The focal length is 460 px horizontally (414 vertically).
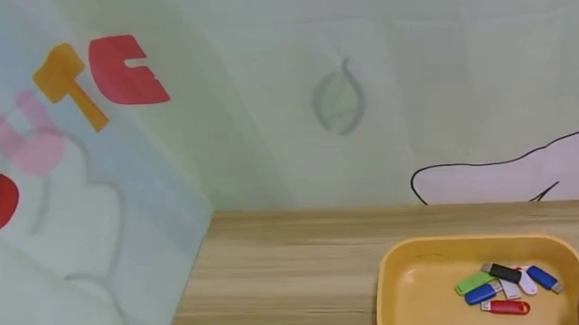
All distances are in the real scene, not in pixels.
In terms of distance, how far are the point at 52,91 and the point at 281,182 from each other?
300 millimetres

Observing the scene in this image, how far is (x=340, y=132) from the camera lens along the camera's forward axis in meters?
0.58

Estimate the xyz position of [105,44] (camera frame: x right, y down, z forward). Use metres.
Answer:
(-0.187, -0.136, 0.536)

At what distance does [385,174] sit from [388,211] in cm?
8.6

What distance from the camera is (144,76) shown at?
0.56 meters

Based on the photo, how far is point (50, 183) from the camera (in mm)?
499

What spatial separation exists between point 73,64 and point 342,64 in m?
0.27

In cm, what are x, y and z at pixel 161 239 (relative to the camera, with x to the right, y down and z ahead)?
(-16.5, 11.3, 64.7)

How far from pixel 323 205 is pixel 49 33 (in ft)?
1.33

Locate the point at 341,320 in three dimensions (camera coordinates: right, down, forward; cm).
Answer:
(6.7, 22.7, 58.5)

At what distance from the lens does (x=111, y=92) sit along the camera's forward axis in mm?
573

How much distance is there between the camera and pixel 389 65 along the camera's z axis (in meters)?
0.49

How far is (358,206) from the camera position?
2.280ft

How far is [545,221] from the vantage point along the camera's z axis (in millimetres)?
583

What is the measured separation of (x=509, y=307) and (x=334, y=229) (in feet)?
0.91

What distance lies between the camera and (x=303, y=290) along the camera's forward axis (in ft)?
2.07

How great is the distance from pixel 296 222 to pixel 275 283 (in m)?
0.11

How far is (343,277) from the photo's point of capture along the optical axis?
628 millimetres
